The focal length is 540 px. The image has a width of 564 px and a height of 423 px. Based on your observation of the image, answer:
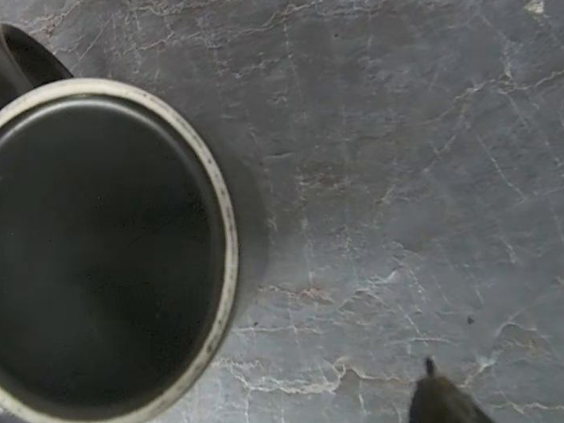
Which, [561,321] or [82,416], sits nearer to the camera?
[82,416]

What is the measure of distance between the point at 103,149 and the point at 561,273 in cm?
16.5

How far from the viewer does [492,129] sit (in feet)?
0.719

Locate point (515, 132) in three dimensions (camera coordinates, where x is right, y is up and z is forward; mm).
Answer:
(81, 29, 219)

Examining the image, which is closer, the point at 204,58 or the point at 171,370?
the point at 171,370

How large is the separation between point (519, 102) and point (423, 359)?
0.093 m

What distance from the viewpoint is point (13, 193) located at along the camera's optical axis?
129mm

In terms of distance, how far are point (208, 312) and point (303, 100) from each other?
116 mm

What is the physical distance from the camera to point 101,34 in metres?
0.224

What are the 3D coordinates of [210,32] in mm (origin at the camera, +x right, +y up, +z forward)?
(-30, 71, 222)

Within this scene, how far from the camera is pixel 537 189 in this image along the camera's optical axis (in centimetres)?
21.9

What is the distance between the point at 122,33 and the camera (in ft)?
0.733

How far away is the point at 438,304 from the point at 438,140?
55mm

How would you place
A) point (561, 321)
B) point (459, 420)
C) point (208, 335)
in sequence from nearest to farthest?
point (459, 420) < point (208, 335) < point (561, 321)

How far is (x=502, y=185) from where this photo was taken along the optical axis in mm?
219

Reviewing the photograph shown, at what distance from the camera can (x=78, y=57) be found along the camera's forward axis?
0.224 metres

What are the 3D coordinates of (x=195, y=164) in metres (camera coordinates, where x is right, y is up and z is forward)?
(-0.021, 0.010, 0.127)

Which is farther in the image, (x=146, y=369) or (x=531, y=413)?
(x=531, y=413)

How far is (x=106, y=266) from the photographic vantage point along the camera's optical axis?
12.9cm

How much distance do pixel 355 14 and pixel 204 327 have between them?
0.470ft

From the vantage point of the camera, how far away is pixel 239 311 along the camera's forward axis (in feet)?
0.729

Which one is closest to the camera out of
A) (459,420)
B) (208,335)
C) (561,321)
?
(459,420)

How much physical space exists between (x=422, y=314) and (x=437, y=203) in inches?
1.49
